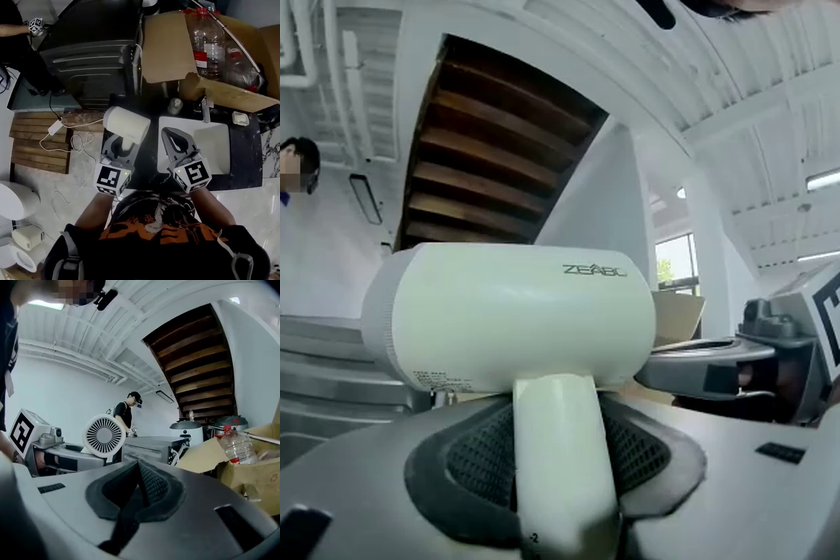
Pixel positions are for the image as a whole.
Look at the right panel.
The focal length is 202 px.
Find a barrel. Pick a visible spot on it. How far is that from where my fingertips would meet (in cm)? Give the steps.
Where the fingertips would meet: pixel (567, 386), depth ~ 11.0 cm
Barrel: pixel (513, 315), depth ~ 7.5 cm
Forward = object depth - fingertip depth = 7.5 - 11.0 = -3.5 cm
Right of the fingertips ~ -2.3 cm
Down from the fingertips ~ -4.5 cm
Total distance = sqrt(forward**2 + right**2 + down**2) = sqrt((-3.5)**2 + (-2.3)**2 + (-4.5)**2) = 6.1 cm
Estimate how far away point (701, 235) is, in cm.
147.8
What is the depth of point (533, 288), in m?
0.079
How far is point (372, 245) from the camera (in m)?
2.955
